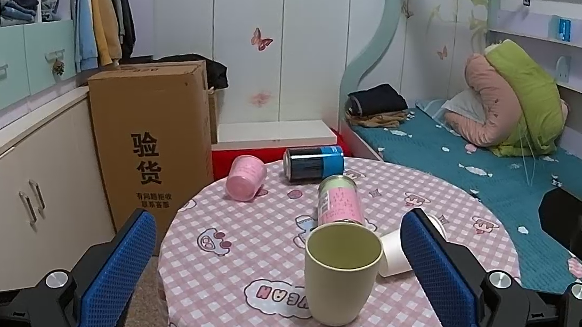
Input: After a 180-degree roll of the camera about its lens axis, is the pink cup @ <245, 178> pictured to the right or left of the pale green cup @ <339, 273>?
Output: right
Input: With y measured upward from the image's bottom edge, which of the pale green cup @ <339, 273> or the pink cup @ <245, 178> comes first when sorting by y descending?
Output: the pink cup
